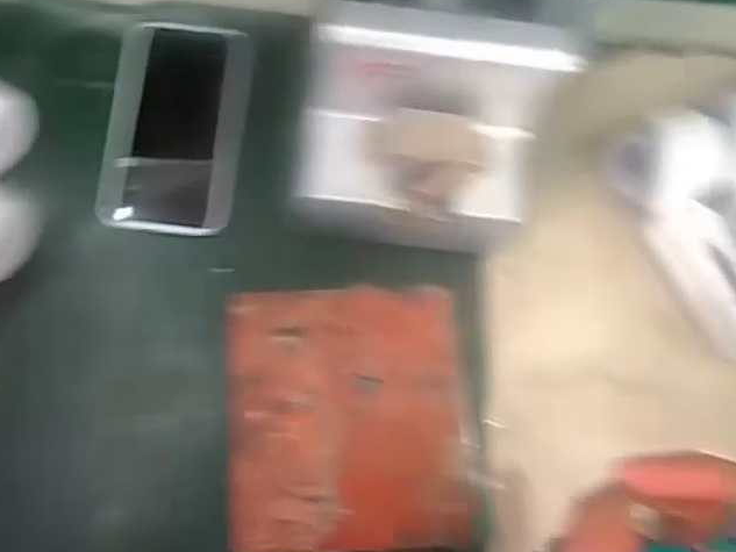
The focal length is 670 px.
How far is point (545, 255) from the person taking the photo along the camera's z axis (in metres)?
0.47

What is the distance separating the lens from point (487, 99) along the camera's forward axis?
0.37 meters

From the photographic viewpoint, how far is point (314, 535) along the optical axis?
14.24 inches

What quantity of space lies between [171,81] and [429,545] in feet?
1.08

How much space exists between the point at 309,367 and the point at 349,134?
133 mm

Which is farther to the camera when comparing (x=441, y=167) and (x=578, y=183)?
(x=578, y=183)

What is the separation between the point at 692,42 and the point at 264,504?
432 millimetres

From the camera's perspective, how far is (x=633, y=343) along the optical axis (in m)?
0.46

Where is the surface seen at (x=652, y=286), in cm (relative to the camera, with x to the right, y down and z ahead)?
(18.7, 0.7, 46.2)

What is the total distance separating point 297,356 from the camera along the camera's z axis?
1.255 ft

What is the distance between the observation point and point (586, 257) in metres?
0.47

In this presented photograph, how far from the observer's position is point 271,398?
37.4 centimetres

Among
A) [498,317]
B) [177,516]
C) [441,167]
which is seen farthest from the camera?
[498,317]

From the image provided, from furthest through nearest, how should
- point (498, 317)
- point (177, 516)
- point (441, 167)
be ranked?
point (498, 317) → point (177, 516) → point (441, 167)

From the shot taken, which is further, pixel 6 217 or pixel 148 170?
pixel 148 170

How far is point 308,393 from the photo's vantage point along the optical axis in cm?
38.0

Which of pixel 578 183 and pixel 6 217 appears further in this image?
pixel 578 183

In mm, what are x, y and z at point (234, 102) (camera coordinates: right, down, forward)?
(-90, -116, 443)

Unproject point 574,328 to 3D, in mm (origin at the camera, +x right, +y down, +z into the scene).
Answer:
(139, 35, 469)

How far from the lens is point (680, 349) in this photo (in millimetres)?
457

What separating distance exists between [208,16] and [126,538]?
13.61 inches

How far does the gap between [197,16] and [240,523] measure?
329 millimetres

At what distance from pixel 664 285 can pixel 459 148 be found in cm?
19.0
